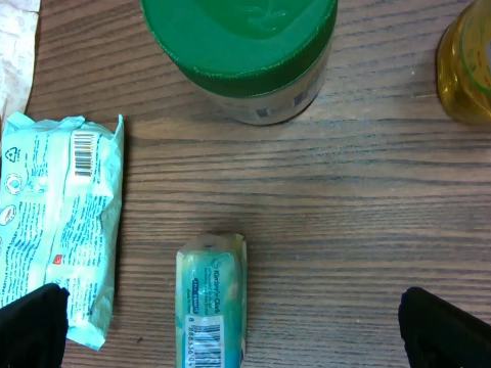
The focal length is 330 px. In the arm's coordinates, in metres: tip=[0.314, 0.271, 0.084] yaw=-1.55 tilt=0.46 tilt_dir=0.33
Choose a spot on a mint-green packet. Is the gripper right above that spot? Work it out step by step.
Mint-green packet: at (211, 259)
Going straight down, the gripper lands at: (266, 247)
Offset right in the picture ~ -0.020 m
Offset up in the picture ~ 0.002 m
Picture right, in the arm's axes = (cos(yaw), sin(yaw)) = (cos(-1.55), sin(-1.55)) = (0.021, -1.000)
Picture up, in the arm's axes = (-sin(yaw), cos(yaw)) = (1.000, 0.021)
Move = offset right * picture right + offset up * picture up = -0.020 * (0.021, -1.000) + 0.002 * (1.000, 0.021) = (0.002, 0.020) m
New position = tip + move = (0.314, 0.271) + (0.002, 0.020) = (0.316, 0.291) m
Distance to move = sqrt(0.002**2 + 0.020**2) = 0.02010 m
Lined up (within 0.02 m)? 0.02010 >= 0.02, so no
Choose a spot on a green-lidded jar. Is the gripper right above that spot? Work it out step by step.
Green-lidded jar: at (248, 46)
Going straight down, the gripper lands at: (266, 247)
Offset right in the picture ~ 0.000 m
Offset up in the picture ~ 0.078 m
Picture right, in the arm's axes = (cos(yaw), sin(yaw)) = (cos(-1.55), sin(-1.55)) = (0.021, -1.000)
Picture up, in the arm's axes = (-sin(yaw), cos(yaw)) = (1.000, 0.021)
Move = offset right * picture right + offset up * picture up = 0.000 * (0.021, -1.000) + 0.078 * (1.000, 0.021) = (0.078, 0.002) m
New position = tip + move = (0.314, 0.271) + (0.078, 0.002) = (0.392, 0.273) m
Distance to move = sqrt(0.078**2 + 0.002**2) = 0.078 m
Lined up (within 0.02 m)? 0.078 >= 0.02, so no
